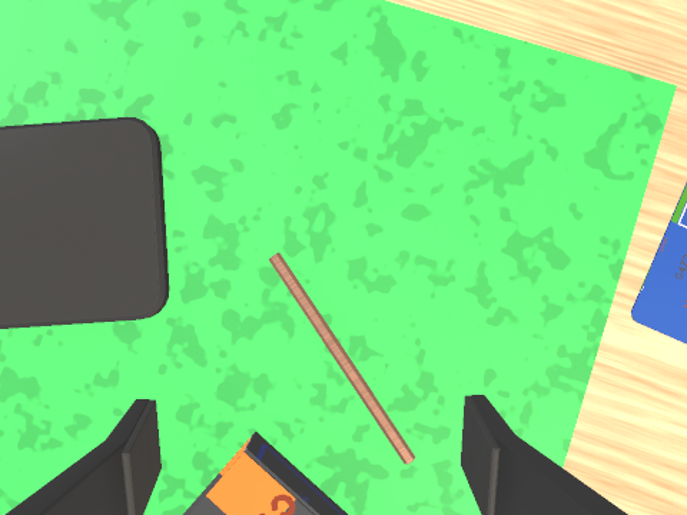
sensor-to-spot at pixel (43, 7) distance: 21.0 centimeters.
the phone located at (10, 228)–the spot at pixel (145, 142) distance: 5.4 centimeters.
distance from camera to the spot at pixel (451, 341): 20.8 centimeters.
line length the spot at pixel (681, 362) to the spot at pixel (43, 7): 25.3 centimeters.
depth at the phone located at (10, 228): 19.9 centimeters.
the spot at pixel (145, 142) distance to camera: 20.1 centimeters.
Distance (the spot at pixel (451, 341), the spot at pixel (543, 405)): 3.7 centimeters.
